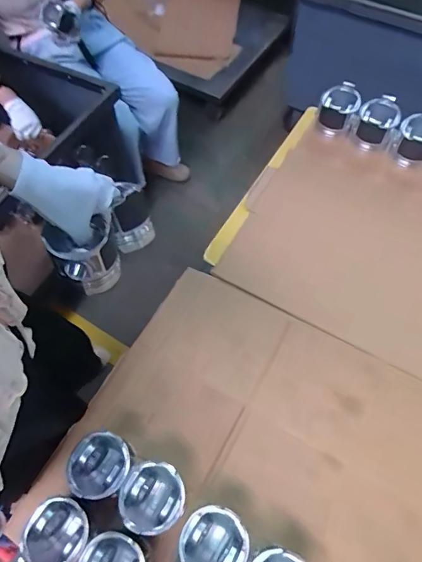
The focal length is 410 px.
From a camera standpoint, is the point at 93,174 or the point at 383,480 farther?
the point at 383,480

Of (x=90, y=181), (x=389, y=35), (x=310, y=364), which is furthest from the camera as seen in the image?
(x=389, y=35)

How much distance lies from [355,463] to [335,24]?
4.744 feet

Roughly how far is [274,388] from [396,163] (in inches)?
21.25

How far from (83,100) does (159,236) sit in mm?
781

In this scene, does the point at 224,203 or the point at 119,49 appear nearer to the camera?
the point at 119,49

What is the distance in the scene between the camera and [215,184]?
185.2 cm

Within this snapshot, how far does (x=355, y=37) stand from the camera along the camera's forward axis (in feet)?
4.645

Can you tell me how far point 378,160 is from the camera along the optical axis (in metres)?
0.856

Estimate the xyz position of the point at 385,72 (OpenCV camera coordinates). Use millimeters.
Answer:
(622, -744, 1446)

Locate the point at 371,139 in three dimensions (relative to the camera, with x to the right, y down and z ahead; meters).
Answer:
(0.337, -0.296, 0.851)

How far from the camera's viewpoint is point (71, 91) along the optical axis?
123.3 cm

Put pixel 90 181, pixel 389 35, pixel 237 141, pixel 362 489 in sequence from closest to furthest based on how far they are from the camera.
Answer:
1. pixel 90 181
2. pixel 362 489
3. pixel 389 35
4. pixel 237 141

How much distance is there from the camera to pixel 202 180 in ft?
6.087

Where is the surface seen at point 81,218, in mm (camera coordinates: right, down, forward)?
(-162, -78, 507)

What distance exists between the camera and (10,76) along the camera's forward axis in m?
1.222

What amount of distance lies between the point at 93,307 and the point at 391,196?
36.99 inches

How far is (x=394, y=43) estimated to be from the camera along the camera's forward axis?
53.71 inches

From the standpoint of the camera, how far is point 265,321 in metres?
0.717

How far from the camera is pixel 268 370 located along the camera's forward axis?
26.80 inches

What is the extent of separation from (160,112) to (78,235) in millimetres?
1193

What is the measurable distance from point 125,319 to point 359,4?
128.4 centimetres
